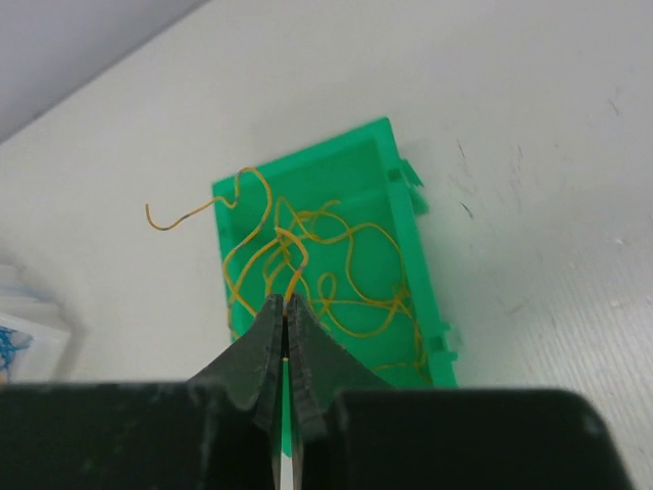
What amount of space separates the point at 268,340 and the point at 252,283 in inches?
7.22

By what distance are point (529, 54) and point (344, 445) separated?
33.3 centimetres

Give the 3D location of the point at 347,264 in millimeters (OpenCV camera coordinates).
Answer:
(14, 14, 316)

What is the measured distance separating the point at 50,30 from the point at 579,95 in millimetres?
471

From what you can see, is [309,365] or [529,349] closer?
[309,365]

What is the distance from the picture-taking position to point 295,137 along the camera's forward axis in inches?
14.23

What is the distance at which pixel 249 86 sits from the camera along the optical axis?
0.389m

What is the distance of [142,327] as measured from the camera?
15.24 inches

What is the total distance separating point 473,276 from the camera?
11.45 inches

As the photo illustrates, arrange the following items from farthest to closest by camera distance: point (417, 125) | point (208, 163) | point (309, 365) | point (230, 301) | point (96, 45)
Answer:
point (96, 45), point (208, 163), point (417, 125), point (230, 301), point (309, 365)

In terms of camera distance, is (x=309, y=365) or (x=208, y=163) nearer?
(x=309, y=365)

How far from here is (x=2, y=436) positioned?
1.14 inches

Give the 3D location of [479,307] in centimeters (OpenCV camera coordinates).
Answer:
(9.6, 4.0, 28.6)

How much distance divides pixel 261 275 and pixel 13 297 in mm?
273

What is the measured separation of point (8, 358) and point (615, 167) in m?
0.552

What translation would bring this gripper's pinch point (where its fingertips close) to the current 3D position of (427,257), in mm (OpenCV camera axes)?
(81, -11, 155)

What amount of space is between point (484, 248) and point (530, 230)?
0.094 feet

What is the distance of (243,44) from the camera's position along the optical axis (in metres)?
0.401

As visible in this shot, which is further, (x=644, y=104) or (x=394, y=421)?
(x=644, y=104)

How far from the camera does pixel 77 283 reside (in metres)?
0.430

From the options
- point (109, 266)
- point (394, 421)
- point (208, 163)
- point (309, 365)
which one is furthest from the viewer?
point (109, 266)

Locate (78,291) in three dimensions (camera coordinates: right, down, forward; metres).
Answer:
(-0.253, 0.047, 0.427)

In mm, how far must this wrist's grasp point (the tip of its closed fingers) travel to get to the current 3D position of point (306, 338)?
49

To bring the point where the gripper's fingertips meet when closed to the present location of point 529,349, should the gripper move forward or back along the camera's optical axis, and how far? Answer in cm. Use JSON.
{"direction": "forward", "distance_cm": 12.3}

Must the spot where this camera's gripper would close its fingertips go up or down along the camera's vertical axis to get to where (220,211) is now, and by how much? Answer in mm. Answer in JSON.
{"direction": "up", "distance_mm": 40}

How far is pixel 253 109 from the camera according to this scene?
0.382 meters

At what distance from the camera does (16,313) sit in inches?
14.75
